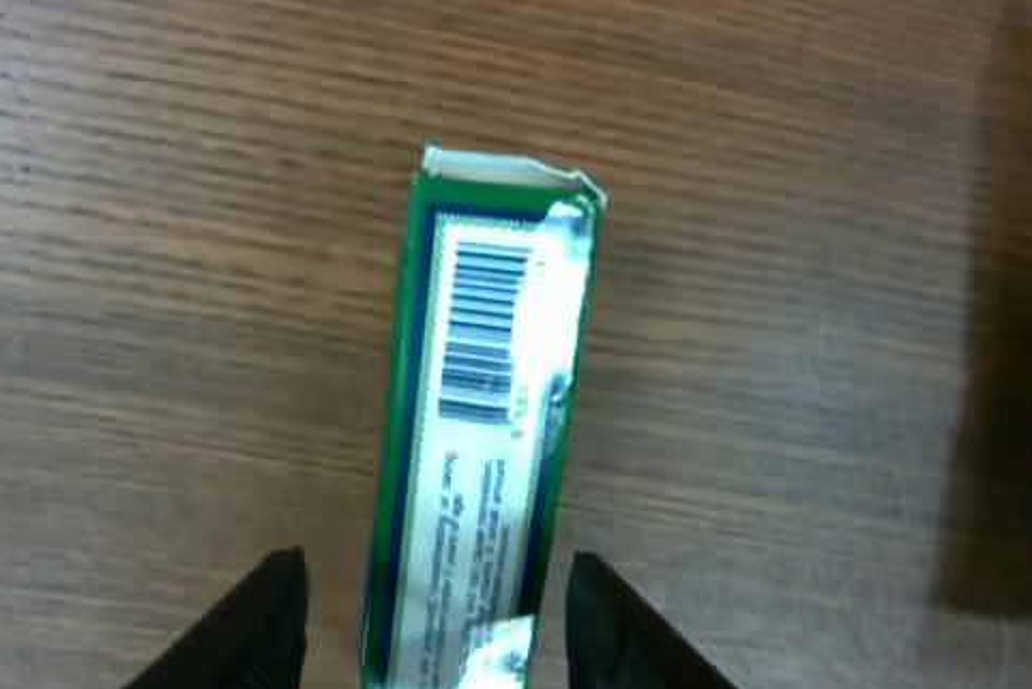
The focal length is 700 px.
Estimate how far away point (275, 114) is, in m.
0.115
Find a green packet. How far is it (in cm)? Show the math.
Location: (500, 235)
Edges: (387, 427), (563, 455)
Span in pixels = sqrt((563 - 387)^2 + (455 - 427)^2) = 178 px
Physical span ≈ 2.4 cm
Depth = focal length * physical span / span in pixels = 700 * 2.4 / 178 = 9.4 cm
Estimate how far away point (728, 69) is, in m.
0.121
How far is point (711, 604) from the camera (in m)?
0.137
